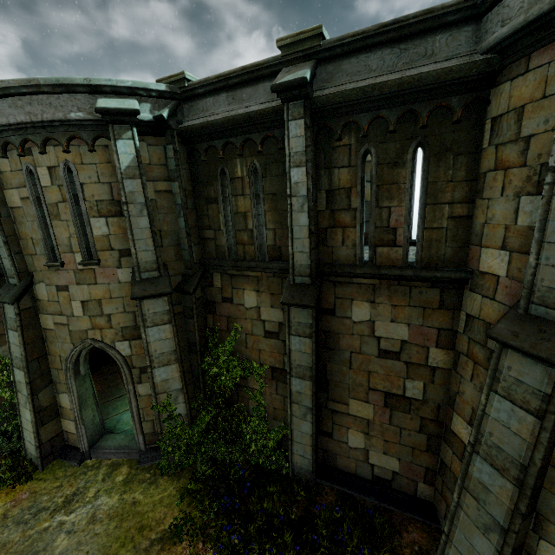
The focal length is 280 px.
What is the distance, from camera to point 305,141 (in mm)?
5801

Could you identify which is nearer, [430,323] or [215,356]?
[430,323]

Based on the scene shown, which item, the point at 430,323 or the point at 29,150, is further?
the point at 29,150

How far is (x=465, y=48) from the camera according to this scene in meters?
4.65

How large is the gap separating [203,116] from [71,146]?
10.8ft

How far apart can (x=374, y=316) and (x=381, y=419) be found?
2.63 m

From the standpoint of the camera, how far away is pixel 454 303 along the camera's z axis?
18.9 feet

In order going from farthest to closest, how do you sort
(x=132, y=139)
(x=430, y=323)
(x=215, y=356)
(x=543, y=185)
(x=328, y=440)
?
(x=215, y=356) → (x=328, y=440) → (x=132, y=139) → (x=430, y=323) → (x=543, y=185)

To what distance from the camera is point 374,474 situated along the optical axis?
721cm

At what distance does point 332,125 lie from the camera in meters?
5.86

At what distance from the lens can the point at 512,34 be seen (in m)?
3.94

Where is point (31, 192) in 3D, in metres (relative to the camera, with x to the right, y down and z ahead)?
(-6.27, -2.18, 7.07)

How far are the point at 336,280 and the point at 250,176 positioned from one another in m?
3.40

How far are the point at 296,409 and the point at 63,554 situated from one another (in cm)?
616

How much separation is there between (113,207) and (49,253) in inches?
87.3

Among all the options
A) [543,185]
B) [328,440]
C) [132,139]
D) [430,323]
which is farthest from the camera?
[328,440]

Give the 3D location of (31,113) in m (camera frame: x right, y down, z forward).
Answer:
(-5.61, -3.75, 6.33)

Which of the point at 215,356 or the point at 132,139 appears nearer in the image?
the point at 132,139

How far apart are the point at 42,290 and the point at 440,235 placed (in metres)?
10.3

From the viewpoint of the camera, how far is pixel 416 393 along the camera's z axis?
639 centimetres

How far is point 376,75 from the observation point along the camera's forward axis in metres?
5.20

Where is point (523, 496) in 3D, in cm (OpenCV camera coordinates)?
(355, 316, 400)

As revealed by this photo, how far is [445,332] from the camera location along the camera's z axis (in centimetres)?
591
